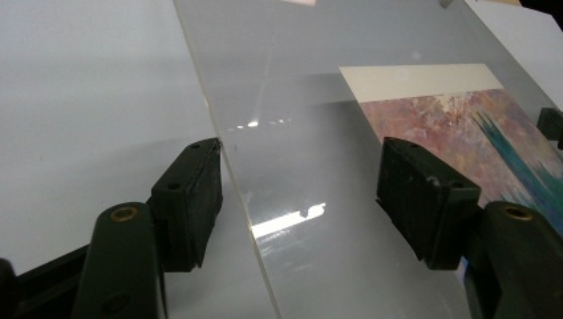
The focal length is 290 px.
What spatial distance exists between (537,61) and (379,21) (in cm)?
21.6

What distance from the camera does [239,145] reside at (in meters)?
0.134

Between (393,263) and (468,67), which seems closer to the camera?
(393,263)

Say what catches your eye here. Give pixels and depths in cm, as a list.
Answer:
- cream strip (418,81): 15.9 cm

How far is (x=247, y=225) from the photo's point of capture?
4.86 inches

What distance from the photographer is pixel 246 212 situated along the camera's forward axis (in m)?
0.125

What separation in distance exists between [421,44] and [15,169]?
9.93 inches

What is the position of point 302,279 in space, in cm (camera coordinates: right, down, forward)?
(0.9, 5.2, 12.4)

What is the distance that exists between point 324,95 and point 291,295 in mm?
107

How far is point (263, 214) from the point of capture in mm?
128

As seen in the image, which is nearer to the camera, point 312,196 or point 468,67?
point 312,196

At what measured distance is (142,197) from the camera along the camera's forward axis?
11.1cm

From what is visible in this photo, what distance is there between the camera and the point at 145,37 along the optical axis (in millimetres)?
133

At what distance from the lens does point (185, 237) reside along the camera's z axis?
0.230 feet

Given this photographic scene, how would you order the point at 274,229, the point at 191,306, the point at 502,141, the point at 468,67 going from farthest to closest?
the point at 468,67 > the point at 502,141 > the point at 274,229 > the point at 191,306

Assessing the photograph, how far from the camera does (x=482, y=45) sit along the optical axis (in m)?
0.260

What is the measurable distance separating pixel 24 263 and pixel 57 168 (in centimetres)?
3.2

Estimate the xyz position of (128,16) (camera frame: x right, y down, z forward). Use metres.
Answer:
(-0.071, -0.067, 0.133)
